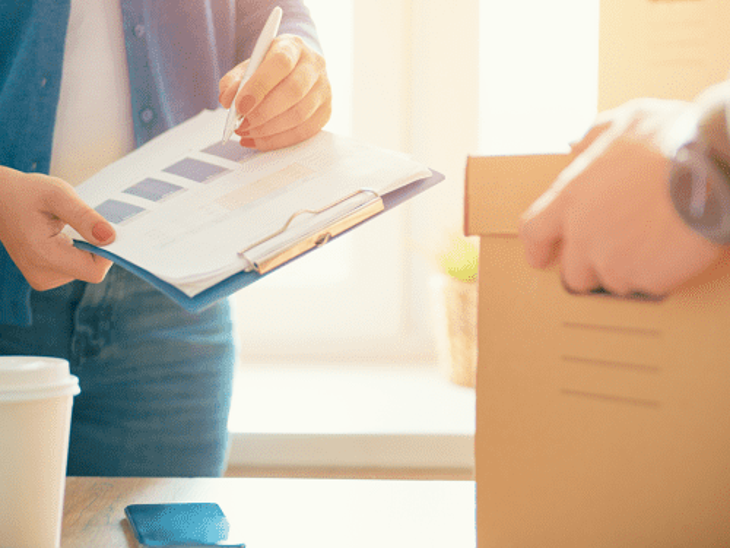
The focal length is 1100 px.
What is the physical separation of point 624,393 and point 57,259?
0.53 meters

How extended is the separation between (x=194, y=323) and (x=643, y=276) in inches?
26.3

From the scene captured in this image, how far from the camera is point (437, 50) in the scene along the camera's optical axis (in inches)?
85.7

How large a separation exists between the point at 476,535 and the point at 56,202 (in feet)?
1.48

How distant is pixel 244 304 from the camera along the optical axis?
2.24 metres

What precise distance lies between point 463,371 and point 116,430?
3.27 ft

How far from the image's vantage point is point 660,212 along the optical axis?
24.2 inches

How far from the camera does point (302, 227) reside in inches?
35.1

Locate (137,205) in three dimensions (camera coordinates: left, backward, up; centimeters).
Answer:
(20, -98, 6)

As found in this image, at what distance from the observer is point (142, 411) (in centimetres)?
116

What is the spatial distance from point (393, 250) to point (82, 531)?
1.46m

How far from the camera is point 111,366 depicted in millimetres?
1159

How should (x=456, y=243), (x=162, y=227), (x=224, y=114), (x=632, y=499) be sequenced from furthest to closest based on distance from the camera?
(x=456, y=243) > (x=224, y=114) > (x=162, y=227) > (x=632, y=499)

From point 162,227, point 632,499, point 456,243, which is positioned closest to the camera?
point 632,499

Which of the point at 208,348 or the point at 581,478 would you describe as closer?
the point at 581,478

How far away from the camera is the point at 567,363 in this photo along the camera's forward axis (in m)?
0.72

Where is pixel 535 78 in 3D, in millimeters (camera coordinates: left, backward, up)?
(-334, -2178, 383)

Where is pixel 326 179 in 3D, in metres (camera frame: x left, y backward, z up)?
(0.03, -0.98, 0.08)

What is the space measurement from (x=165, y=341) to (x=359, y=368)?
1.05 m

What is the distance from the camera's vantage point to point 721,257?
0.62 metres

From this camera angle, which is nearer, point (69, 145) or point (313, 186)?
point (313, 186)

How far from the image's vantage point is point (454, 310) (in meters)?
1.97

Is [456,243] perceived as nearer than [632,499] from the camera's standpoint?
No
